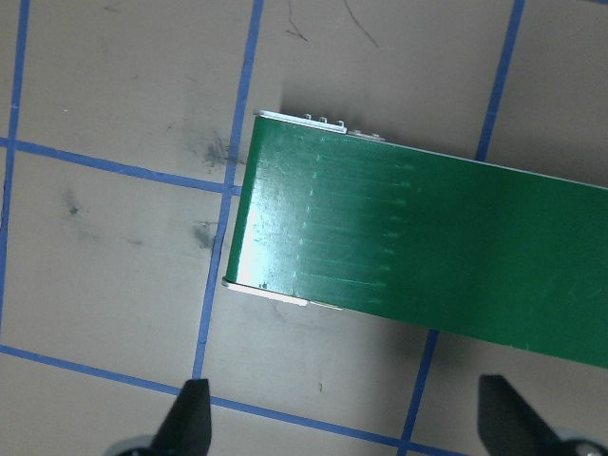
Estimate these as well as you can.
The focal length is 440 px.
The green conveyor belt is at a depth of 14.7 in.
